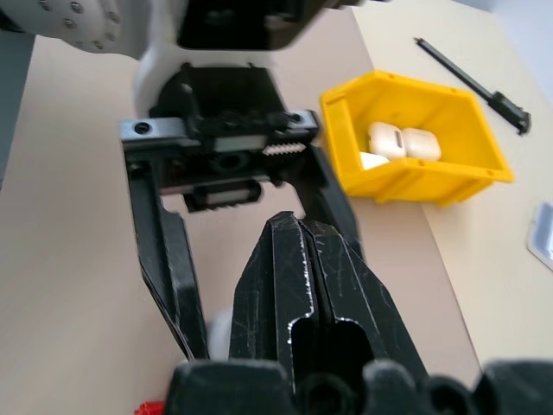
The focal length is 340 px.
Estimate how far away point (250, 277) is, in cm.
6.8
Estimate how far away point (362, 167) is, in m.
0.316
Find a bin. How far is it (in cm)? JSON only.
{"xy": [384, 97], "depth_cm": 35.9}
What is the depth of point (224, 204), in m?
0.163
